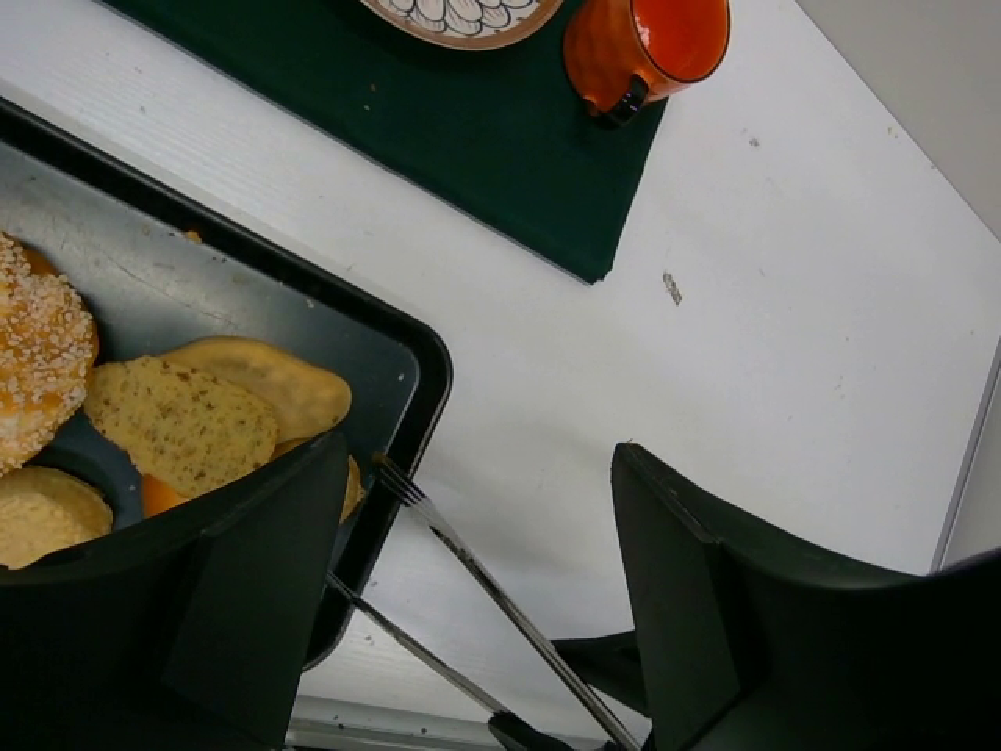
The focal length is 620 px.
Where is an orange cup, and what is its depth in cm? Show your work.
Position in the image: (634, 53)
Edge pixels: (565, 62), (718, 62)
Apparent span = 718 - 565 = 153 px
Real span ≈ 10.6 cm
Depth = focal length * real span / apparent span = 620 * 10.6 / 153 = 43.0 cm
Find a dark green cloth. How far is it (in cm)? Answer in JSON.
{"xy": [488, 129], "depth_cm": 42.4}
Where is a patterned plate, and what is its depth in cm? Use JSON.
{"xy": [463, 24], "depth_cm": 39.6}
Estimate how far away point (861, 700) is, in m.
0.05
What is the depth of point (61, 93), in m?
0.32
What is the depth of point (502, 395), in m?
0.46
